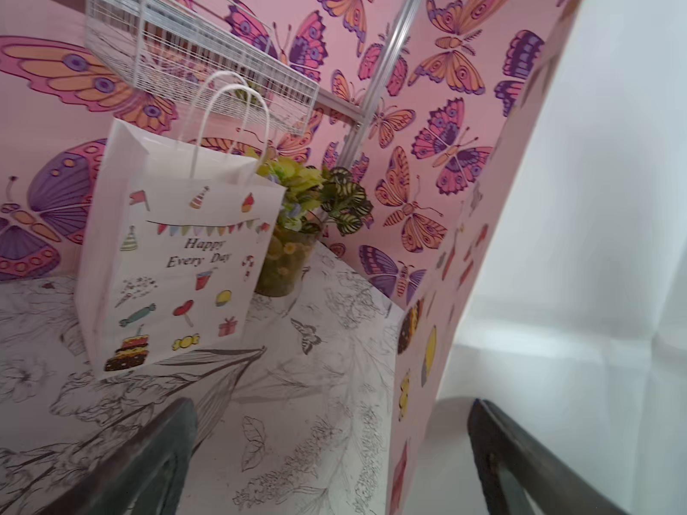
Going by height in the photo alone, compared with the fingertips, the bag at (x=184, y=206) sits higher.
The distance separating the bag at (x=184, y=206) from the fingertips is 29 cm.
